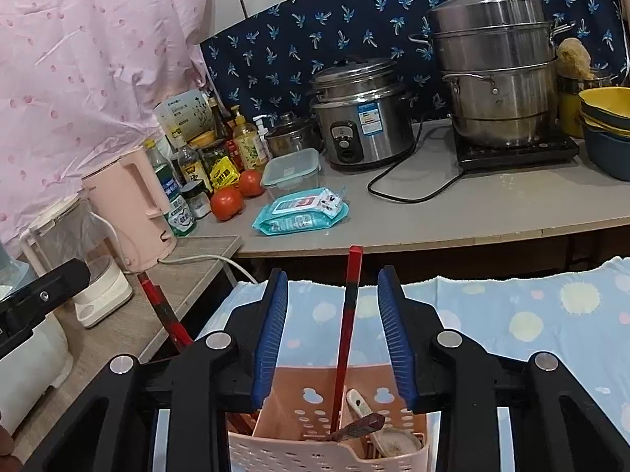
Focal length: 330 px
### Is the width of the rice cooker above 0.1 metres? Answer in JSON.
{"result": true}

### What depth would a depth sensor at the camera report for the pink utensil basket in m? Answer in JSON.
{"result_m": 0.174}

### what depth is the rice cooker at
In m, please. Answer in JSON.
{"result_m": 0.750}

